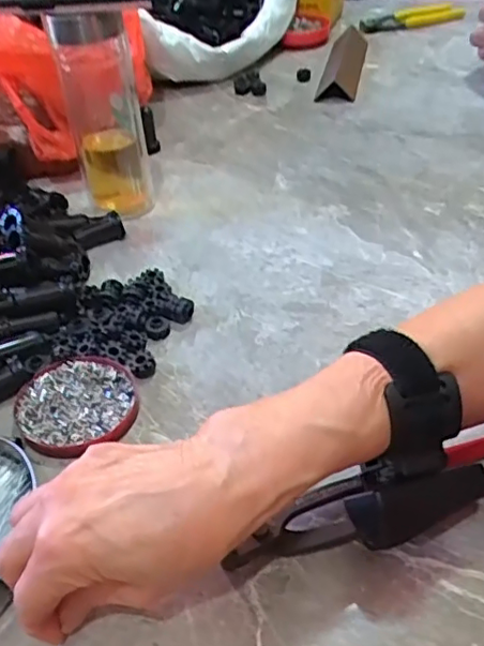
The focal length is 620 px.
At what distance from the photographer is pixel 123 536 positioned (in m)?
0.25

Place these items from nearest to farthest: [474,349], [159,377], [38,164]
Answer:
1. [474,349]
2. [159,377]
3. [38,164]

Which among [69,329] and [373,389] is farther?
[69,329]

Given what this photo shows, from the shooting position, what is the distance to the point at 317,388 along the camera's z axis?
29.1cm

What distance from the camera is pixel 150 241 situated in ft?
1.92

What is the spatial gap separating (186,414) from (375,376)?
0.547 ft

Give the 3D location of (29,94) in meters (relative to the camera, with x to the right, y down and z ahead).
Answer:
(-0.212, -0.225, 0.646)

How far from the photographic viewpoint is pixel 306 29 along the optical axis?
952 mm

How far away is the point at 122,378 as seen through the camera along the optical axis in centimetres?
42.9

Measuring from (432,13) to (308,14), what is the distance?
19.5cm

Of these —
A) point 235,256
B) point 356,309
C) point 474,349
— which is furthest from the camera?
point 235,256

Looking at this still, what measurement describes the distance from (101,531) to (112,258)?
35.0cm

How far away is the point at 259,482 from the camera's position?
264 millimetres

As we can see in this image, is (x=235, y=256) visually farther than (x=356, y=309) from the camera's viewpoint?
Yes

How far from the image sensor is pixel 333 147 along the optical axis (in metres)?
0.70

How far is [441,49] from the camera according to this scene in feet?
2.99

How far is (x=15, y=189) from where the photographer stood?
2.105 feet

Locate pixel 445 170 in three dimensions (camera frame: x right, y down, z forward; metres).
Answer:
(0.206, -0.151, 0.648)

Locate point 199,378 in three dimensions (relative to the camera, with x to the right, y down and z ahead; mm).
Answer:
(-30, 41, 441)

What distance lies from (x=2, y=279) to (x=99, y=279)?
0.08 m

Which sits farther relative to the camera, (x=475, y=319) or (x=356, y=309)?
(x=356, y=309)

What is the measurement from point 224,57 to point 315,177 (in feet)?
0.93

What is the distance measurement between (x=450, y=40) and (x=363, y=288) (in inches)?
23.45
